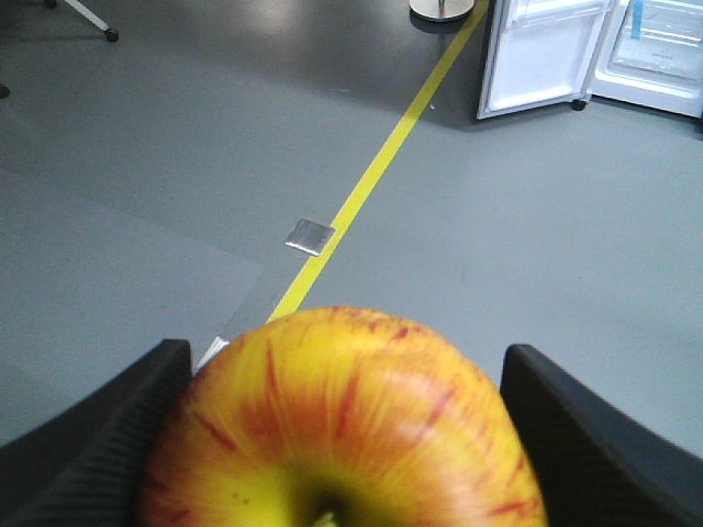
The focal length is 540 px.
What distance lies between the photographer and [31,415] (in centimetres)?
131.2

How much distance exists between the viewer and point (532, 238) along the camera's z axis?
152.3 cm

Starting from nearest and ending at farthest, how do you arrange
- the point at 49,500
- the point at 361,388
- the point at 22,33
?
1. the point at 49,500
2. the point at 361,388
3. the point at 22,33

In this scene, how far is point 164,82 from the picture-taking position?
213.2 cm

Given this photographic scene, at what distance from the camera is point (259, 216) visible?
1654 millimetres

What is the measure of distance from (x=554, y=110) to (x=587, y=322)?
0.828 meters

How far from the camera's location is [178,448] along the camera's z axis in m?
0.094

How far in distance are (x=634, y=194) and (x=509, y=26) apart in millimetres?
607

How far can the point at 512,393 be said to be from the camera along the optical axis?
11.6 centimetres

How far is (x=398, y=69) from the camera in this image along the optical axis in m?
2.067

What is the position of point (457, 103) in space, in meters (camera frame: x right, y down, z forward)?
(0.380, -0.505, 1.915)

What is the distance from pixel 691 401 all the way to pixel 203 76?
1.912 metres

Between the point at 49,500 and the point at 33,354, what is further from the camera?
the point at 33,354

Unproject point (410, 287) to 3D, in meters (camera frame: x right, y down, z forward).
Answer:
(0.163, 0.109, 1.454)

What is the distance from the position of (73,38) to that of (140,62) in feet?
1.355

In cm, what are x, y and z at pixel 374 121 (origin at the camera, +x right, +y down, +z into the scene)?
(8.5, -43.9, 189.1)

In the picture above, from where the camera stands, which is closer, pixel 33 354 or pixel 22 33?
pixel 33 354

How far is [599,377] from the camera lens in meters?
1.265

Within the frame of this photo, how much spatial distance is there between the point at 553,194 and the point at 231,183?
39.23 inches

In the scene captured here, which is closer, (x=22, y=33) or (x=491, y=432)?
(x=491, y=432)

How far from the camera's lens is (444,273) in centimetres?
147.3

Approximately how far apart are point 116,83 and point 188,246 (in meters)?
0.952

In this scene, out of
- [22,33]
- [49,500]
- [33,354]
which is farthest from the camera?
[22,33]
